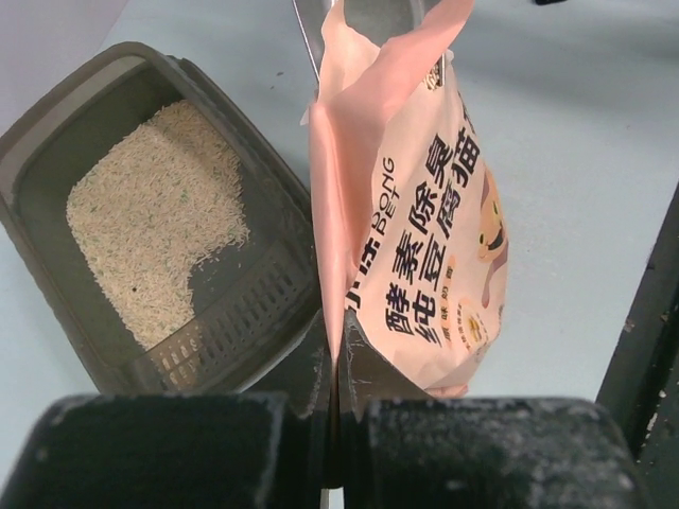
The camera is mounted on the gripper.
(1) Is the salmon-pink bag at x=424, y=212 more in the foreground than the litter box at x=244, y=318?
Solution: Yes
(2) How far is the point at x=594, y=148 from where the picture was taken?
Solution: Around 15.8 in
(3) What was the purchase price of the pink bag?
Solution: The photo cannot show that.
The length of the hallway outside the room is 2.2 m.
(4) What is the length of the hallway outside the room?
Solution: 2.2 m.
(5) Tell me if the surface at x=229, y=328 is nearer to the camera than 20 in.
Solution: Yes
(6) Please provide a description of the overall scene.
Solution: A pink bag printed with dark Chinese characters is positioned above a pale surface, near the dark jaws of a gripper. To its left is a dark grey tray holding pale, granular material, with a slotted section along one side.
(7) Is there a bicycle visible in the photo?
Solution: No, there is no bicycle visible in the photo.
